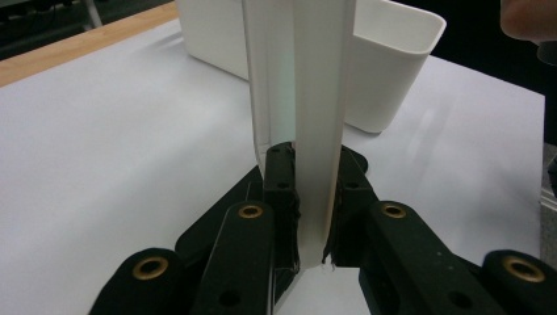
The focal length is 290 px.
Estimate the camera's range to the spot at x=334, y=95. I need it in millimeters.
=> Maybe 62 mm.
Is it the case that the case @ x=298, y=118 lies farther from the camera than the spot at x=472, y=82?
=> No.
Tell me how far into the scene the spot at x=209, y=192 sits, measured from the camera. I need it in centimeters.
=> That's 23.0 cm.
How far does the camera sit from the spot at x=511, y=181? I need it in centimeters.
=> Close to 26.8 cm.
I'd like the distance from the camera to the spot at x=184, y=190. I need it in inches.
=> Approximately 9.1 in.
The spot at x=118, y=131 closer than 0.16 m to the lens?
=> No.
